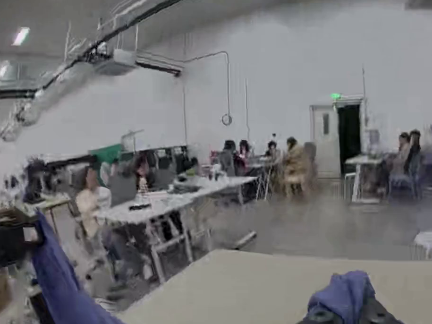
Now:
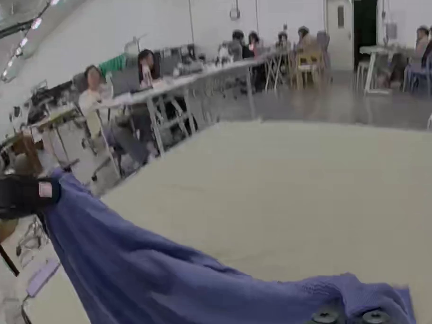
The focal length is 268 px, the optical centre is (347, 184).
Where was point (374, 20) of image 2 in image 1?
[357, 127]
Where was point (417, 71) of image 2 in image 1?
[401, 177]
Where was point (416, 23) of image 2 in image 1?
[397, 130]
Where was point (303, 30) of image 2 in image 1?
[291, 140]
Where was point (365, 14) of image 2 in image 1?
[349, 122]
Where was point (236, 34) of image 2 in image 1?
[228, 143]
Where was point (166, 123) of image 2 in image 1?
[163, 244]
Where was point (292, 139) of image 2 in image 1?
[286, 278]
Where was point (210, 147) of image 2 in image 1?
[210, 282]
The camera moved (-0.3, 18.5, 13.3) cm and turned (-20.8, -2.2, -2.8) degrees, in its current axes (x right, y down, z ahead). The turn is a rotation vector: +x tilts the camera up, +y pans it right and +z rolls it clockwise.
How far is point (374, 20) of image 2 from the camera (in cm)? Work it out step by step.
In image 1: (357, 127)
Lens distortion: too large to triangulate
Depth by eye ≈ 589.3 cm
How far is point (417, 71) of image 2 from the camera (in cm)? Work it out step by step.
In image 1: (401, 177)
Lens distortion: too large to triangulate
Depth by eye ≈ 399.3 cm
